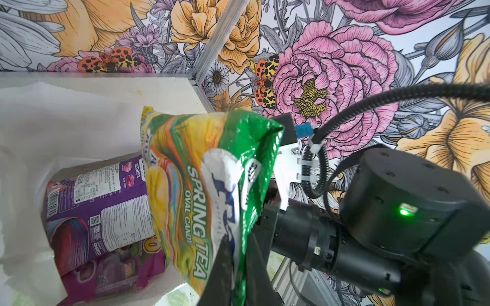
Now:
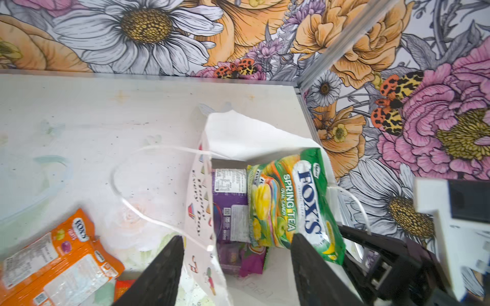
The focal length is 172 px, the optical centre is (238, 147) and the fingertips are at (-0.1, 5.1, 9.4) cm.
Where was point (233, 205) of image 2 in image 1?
[103, 209]
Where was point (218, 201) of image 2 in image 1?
[81, 213]
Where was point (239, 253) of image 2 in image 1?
[135, 262]
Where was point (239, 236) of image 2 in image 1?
[119, 241]
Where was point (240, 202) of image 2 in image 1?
[113, 202]
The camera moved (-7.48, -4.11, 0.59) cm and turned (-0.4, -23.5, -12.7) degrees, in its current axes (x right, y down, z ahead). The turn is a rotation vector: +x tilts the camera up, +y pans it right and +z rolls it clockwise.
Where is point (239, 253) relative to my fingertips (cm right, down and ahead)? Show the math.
In image 1: (135, 262)
Lens distortion: small
Without the rotation = (135, 262) rotated by (0.4, 23.5, 12.7) degrees = (197, 228)
Shift in x = 197 - 239 = -42 px
Pixels from centre = 197 - 238 = -41 px
Depth = (focal length * move right - pixels from centre * move ahead) / shift = (172 * (-7.48) - (-41) * 0.59) / (-42) = (-1286.56 - (-24.19)) / (-42) = -1262.37 / (-42) = 30.1 cm
Right of the camera ≈ 0.1 cm
Down from the camera ≈ 17.3 cm
Offset = (right, down, depth) - fingertips = (0.1, 17.3, 30.1) - (-0.1, 5.1, 9.4) = (0.2, 12.2, 20.7) cm
Between the fingers? no
